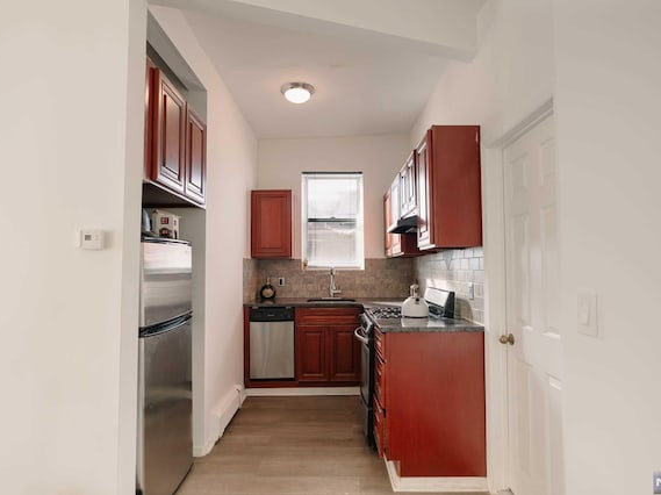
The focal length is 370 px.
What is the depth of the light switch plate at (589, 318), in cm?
112.2
